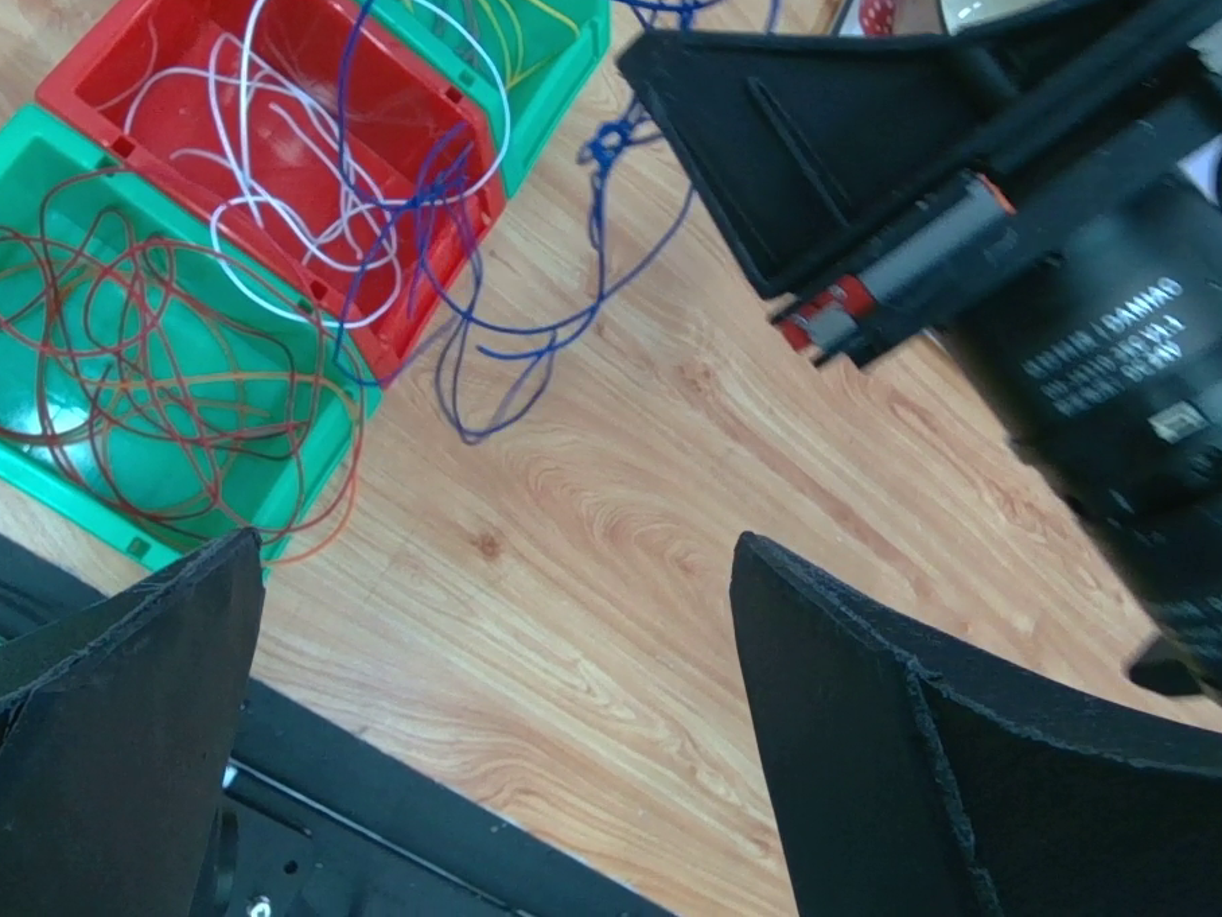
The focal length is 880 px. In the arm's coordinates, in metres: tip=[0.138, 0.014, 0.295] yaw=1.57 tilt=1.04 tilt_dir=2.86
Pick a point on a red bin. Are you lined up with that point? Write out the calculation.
Red bin: pixel (97, 73)
Spot straight below the gripper: (240, 534)
Error right in the image ≈ -0.072 m
Error up in the image ≈ 0.176 m
Image right, in the arm's axes = (cos(yaw), sin(yaw)) = (cos(1.57), sin(1.57)) = (0.001, 1.000)
Image up, in the arm's axes = (-sin(yaw), cos(yaw)) = (-1.000, 0.001)
Move = error right · image right + error up · image up = -0.072 · (0.001, 1.000) + 0.176 · (-1.000, 0.001) = (-0.176, -0.072) m
Target = tip + move = (0.138, 0.014) + (-0.176, -0.072) = (-0.038, -0.058) m
Distance to move = √((-0.176)² + (-0.072)²) = 0.190 m
Lined up (within 0.02 m)? 0.190 ≥ 0.02, so no
